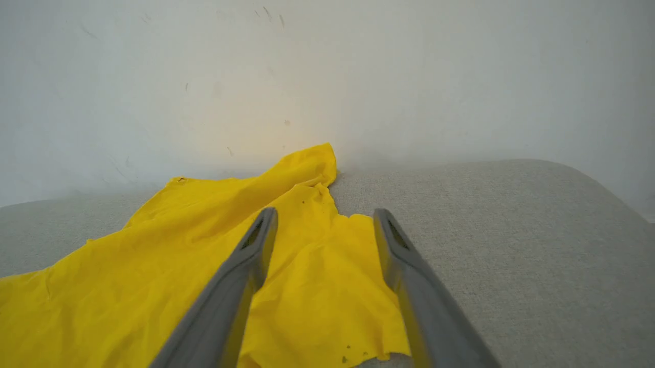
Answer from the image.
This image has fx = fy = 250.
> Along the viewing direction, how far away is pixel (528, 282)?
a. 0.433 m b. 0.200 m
b. 0.200 m
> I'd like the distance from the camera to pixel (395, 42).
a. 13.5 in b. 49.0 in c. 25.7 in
a. 13.5 in
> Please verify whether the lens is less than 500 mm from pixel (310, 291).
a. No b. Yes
b. Yes
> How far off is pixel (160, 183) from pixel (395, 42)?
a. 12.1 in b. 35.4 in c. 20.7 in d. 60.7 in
c. 20.7 in
